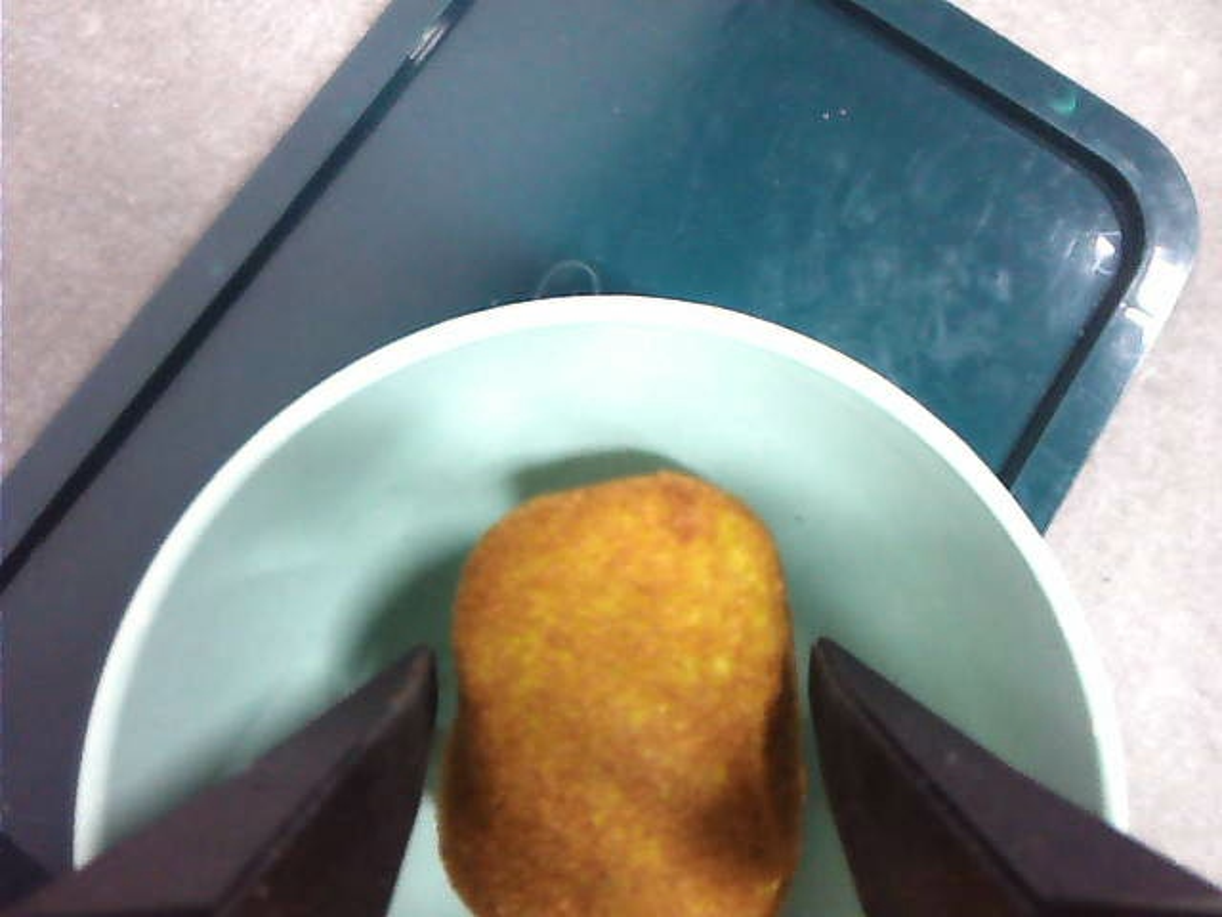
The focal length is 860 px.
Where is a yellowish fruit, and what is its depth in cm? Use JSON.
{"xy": [621, 765], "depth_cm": 11.4}
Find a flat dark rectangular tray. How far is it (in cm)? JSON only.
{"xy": [764, 172], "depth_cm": 18.0}
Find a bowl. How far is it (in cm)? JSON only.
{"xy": [249, 554], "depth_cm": 11.4}
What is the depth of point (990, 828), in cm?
7.6
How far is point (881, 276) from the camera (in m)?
0.18
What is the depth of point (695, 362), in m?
0.12
